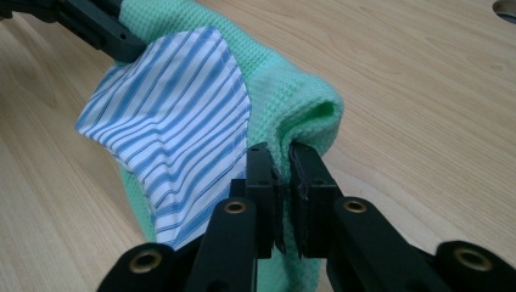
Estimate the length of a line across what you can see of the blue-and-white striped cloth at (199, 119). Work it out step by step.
True size ≈ 7.6 cm
Endpoints: (129, 170), (244, 87)
Apparent size = √((244 − 129)² + (170 − 87)²) = 142 px
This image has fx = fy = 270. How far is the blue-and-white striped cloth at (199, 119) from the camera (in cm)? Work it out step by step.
Depth = focal length × true size ÷ apparent size = 270 × 7.6 ÷ 142 = 14.5 cm
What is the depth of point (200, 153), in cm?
14.1
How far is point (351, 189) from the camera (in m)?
0.176
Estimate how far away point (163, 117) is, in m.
0.160
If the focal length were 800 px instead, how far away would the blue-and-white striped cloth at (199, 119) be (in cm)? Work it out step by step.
Depth = focal length × true size ÷ apparent size = 800 × 7.6 ÷ 142 = 42.8 cm
